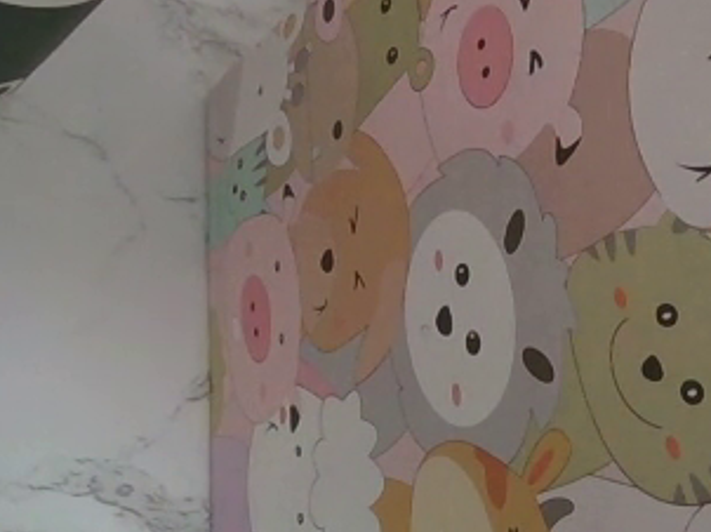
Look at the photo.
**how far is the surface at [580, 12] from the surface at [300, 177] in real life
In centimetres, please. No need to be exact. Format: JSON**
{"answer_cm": 12}

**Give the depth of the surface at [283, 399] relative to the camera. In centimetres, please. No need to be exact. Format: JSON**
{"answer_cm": 29}

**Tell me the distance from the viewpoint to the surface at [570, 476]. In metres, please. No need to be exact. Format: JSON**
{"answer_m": 0.19}

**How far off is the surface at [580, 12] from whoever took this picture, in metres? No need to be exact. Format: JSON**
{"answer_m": 0.20}

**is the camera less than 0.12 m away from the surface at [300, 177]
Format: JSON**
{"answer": false}

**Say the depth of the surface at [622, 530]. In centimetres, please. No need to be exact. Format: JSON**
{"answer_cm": 18}

